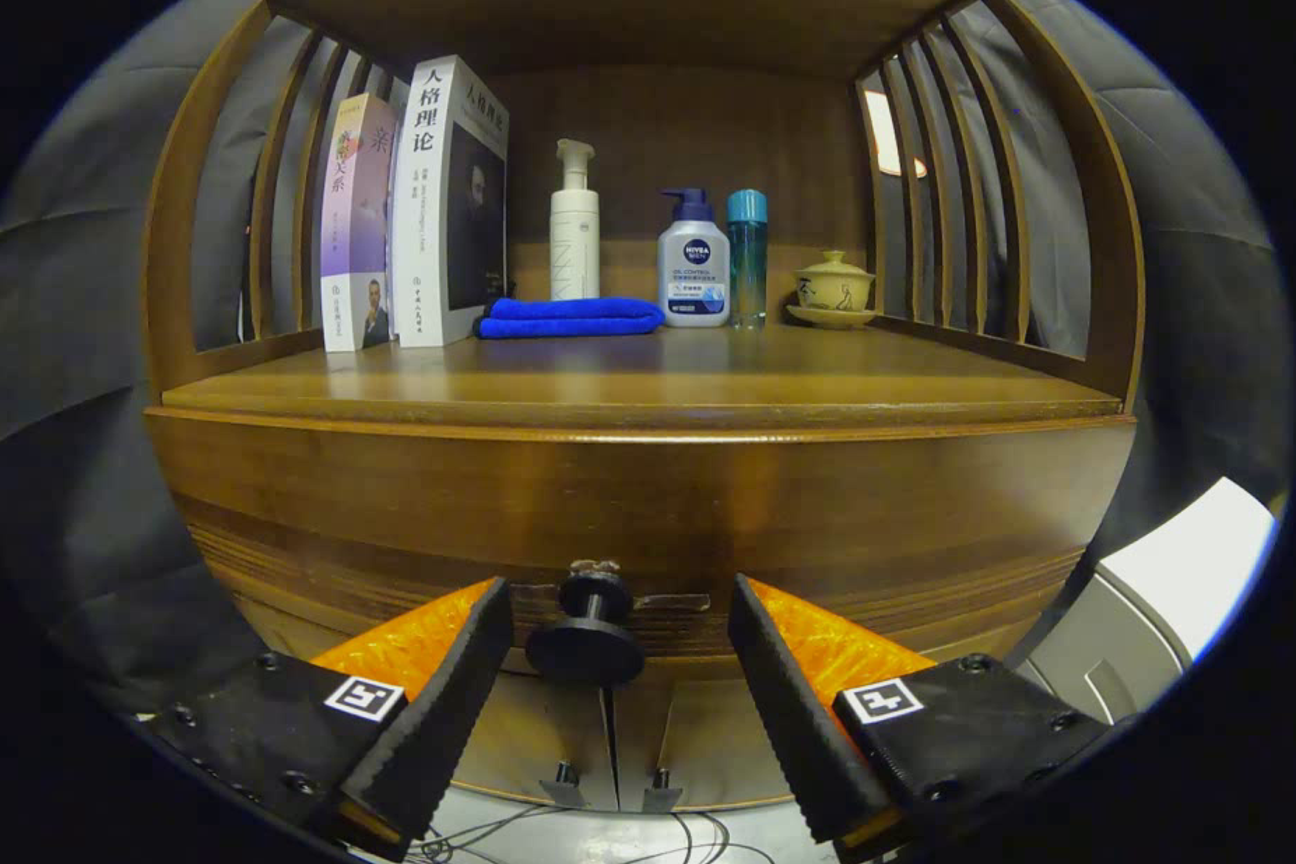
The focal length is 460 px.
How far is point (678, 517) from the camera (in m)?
0.15
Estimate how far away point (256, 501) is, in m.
0.16
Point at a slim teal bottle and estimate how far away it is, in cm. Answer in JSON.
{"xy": [750, 202], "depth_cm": 34.7}
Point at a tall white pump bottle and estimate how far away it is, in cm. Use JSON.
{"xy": [575, 202], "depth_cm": 35.0}
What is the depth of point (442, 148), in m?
0.25
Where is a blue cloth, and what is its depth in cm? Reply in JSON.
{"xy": [594, 316], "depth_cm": 32.3}
